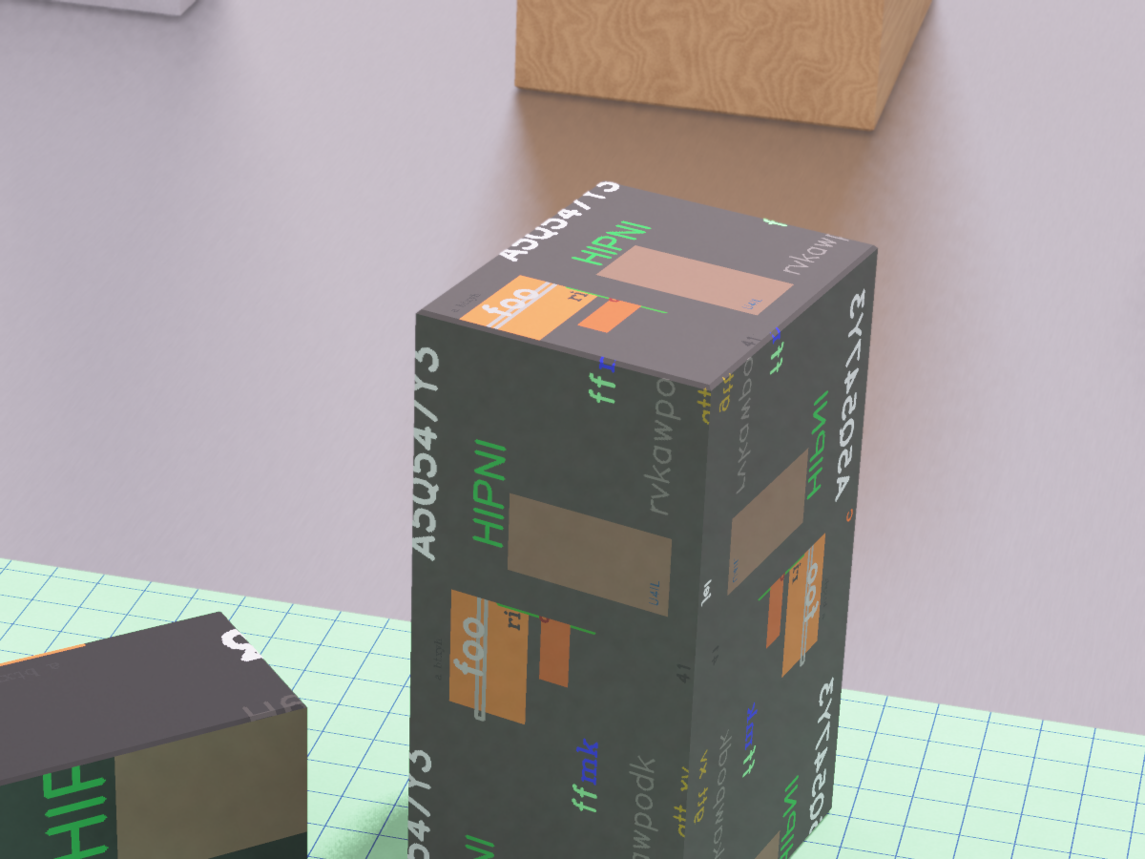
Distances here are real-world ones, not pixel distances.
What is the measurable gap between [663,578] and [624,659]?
0.86 inches

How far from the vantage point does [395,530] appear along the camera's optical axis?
268.1 cm

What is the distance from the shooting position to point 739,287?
0.67 meters

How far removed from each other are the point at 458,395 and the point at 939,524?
2088 mm

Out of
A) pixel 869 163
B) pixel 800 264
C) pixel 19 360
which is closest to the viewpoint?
pixel 800 264

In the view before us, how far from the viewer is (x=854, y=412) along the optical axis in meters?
0.70

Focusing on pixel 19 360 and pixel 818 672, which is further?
pixel 19 360

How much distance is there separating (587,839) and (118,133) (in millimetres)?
2787

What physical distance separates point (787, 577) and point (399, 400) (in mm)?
2205

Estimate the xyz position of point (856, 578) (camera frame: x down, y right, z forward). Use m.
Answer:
(0.117, 0.223, 2.636)

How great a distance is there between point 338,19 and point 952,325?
97.1 centimetres

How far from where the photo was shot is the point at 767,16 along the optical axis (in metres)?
3.45

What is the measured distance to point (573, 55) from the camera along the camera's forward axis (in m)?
3.52

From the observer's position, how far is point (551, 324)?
65.2 centimetres

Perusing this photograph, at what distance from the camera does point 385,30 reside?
370.4 cm

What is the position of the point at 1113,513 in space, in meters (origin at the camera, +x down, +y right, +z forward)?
(0.069, 0.444, 2.749)

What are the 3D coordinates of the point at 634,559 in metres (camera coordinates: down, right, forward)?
(0.025, 0.012, 0.654)

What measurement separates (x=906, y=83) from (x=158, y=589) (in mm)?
2846

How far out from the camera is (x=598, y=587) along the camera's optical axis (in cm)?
66.1

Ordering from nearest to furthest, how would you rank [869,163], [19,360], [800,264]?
[800,264]
[19,360]
[869,163]

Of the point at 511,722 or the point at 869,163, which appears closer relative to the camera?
the point at 511,722

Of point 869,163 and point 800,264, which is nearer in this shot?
point 800,264

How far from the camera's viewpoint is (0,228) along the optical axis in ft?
10.45
